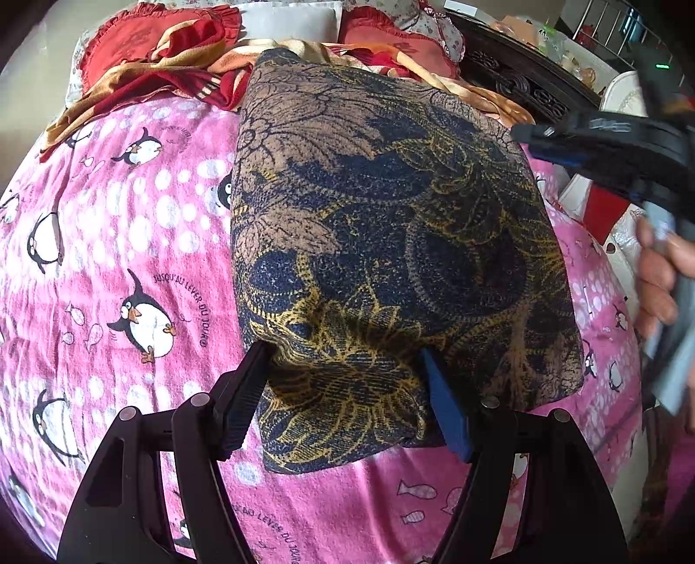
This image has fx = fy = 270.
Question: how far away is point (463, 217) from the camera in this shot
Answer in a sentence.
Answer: Along the camera's viewing axis, point (463, 217) is 0.130 m out.

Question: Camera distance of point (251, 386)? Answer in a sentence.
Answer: Point (251, 386) lies at roughly 0.086 m from the camera.

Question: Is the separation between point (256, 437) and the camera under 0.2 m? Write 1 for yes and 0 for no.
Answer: 1

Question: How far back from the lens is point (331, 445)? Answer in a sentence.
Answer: Seen from the camera, point (331, 445) lies at a depth of 0.094 m.

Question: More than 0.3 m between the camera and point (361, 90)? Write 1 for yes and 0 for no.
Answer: 0

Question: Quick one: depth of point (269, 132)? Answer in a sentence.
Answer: Seen from the camera, point (269, 132) lies at a depth of 0.120 m.

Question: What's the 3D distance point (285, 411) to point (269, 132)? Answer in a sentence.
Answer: The segment joining point (285, 411) and point (269, 132) has a length of 0.133 m.

